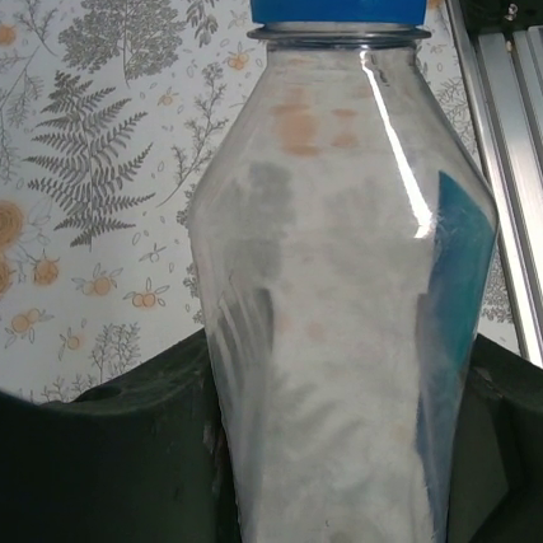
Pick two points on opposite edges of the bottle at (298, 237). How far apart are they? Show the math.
Physical span ≈ 5.3 cm
Edges: (191, 237), (495, 237)
Apparent span = 495 - 191 = 304 px
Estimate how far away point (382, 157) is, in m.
0.076
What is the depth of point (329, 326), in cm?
7.7
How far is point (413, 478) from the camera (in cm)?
8.8
